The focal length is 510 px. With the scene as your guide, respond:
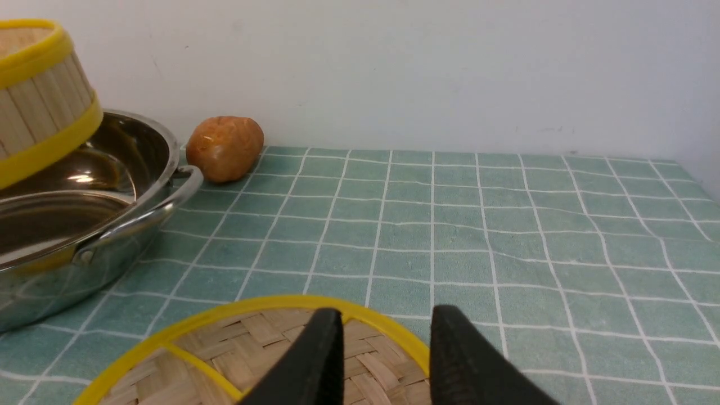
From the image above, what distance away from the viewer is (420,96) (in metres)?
0.529

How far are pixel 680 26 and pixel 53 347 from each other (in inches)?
22.14

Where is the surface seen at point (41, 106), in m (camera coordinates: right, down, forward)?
(-0.182, -0.058, 0.283)

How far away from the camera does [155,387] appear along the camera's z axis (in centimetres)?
28.8

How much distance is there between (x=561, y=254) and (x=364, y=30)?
0.278 metres

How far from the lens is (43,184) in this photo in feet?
1.570

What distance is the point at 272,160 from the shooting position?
546mm

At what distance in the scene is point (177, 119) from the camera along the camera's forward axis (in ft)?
1.909

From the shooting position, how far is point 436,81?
0.518m

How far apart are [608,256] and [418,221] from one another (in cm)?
15.3

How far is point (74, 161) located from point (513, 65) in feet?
1.407

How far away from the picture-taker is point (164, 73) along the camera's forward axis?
0.551 metres

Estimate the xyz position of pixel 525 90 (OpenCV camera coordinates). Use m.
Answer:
(0.155, -0.122, 0.513)

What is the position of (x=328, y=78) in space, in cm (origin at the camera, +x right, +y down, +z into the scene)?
(-4.4, -13.9, 53.0)

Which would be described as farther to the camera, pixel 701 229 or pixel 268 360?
pixel 701 229

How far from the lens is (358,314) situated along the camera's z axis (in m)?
0.339

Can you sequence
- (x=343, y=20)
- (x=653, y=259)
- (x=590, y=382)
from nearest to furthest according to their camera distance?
(x=590, y=382) → (x=653, y=259) → (x=343, y=20)

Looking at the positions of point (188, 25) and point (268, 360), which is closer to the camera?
point (268, 360)

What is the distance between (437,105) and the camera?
53.2 cm

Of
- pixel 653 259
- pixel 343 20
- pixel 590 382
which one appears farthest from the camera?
pixel 343 20

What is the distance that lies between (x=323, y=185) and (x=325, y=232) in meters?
0.083

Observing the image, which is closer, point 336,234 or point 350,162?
point 336,234

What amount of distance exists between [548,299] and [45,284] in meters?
0.327
